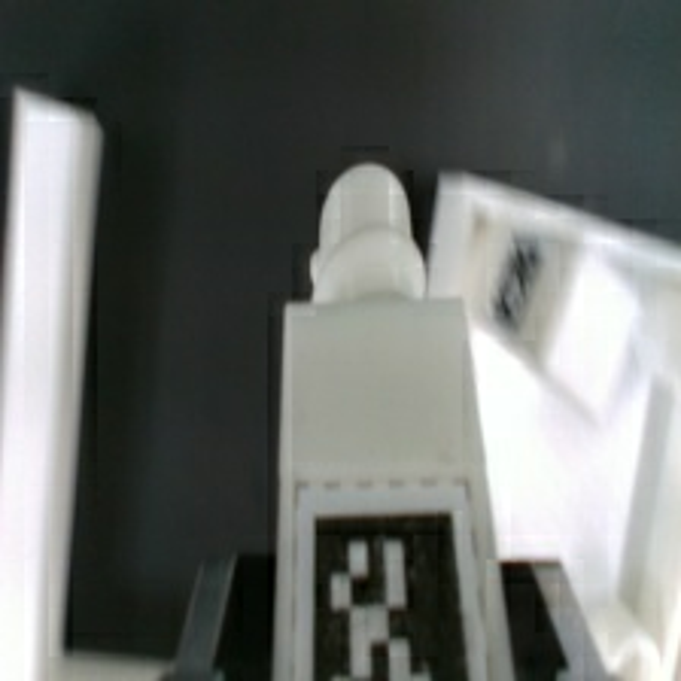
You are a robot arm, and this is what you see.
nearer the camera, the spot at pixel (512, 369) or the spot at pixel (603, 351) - The spot at pixel (603, 351)
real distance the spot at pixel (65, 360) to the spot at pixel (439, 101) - 19.0cm
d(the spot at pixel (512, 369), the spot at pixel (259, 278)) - 14.0cm
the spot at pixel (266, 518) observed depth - 24.9cm
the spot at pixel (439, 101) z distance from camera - 24.5cm
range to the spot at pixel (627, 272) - 27.4cm
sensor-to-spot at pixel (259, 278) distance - 23.6cm
